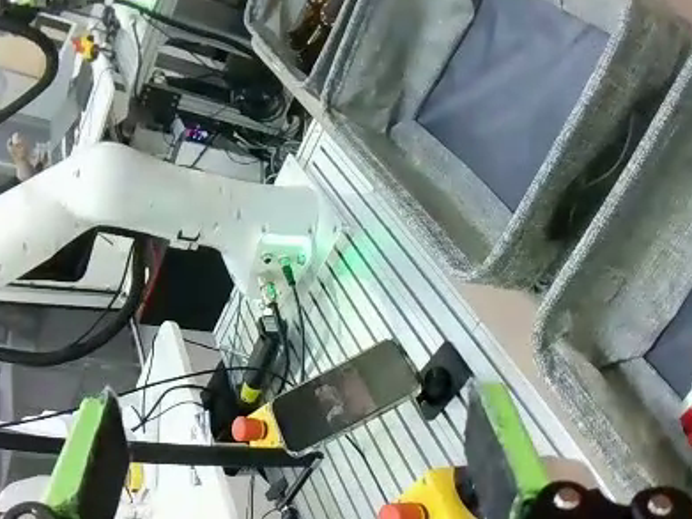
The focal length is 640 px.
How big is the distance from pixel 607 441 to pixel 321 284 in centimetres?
69.0

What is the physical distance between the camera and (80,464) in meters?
0.109

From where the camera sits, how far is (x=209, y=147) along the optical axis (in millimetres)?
2496

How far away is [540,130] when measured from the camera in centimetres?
48.7

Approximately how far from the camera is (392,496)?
0.765 m

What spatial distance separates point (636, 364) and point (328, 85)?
37.9cm

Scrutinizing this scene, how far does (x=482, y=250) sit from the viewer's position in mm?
473

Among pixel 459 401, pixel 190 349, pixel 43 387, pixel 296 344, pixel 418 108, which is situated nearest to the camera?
pixel 418 108

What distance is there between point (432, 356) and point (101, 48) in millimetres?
2185

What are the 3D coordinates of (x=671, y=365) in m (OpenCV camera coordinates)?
(0.203, 0.066, 0.362)

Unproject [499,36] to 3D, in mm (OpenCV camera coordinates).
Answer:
(138, -194, 532)

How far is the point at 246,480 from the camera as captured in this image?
0.997m

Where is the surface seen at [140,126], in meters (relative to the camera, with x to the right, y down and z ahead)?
(-0.817, -0.532, 2.443)

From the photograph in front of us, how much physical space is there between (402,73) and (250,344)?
639 millimetres

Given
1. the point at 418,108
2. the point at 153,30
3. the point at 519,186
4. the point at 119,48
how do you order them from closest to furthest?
1. the point at 519,186
2. the point at 418,108
3. the point at 153,30
4. the point at 119,48

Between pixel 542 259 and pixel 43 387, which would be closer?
pixel 542 259

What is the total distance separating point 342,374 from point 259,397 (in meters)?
0.396

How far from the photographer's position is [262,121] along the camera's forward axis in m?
2.437

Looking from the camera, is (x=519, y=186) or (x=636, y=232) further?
(x=519, y=186)

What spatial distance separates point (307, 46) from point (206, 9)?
6.116 ft

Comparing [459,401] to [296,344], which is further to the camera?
[296,344]

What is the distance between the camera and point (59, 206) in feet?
2.686

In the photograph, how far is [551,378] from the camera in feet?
1.159
